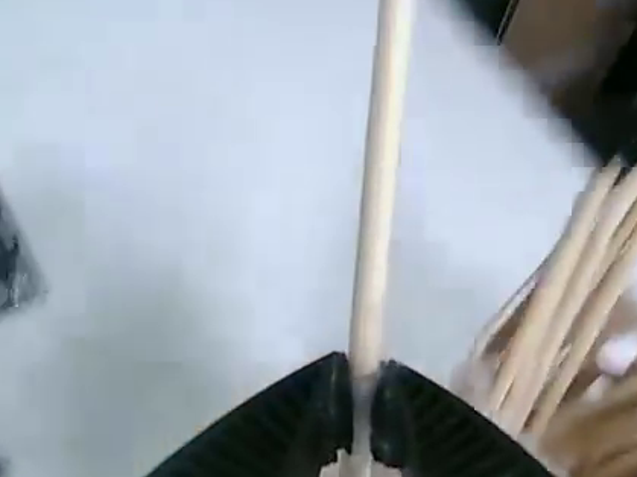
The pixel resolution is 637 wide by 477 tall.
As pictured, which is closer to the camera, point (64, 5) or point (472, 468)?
point (472, 468)

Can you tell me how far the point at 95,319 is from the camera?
1.082ft

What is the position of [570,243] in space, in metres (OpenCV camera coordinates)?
(0.070, 0.001, 0.186)

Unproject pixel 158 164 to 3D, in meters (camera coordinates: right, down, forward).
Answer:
(-0.086, -0.040, 0.385)

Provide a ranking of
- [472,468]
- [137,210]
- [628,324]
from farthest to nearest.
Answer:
1. [137,210]
2. [628,324]
3. [472,468]

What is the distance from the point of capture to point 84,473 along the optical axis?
0.962 ft

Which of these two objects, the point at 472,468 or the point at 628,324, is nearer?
the point at 472,468

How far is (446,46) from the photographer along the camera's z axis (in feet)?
1.65

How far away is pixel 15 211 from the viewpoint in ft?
1.15

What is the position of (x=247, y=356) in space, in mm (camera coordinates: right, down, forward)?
(-35, 58, 337)

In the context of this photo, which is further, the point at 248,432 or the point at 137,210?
the point at 137,210

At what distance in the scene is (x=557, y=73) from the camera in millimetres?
1348

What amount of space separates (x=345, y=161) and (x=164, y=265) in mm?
129

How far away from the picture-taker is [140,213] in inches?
14.43

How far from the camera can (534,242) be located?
0.42 metres

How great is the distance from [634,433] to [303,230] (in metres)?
0.22

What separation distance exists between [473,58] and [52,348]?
0.35 m

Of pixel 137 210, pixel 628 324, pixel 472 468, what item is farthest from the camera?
pixel 137 210

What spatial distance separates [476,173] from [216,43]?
0.18m

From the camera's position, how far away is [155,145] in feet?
1.28

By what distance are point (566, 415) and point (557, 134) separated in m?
0.30

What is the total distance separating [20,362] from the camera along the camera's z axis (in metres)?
0.31

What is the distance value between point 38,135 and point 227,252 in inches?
4.49
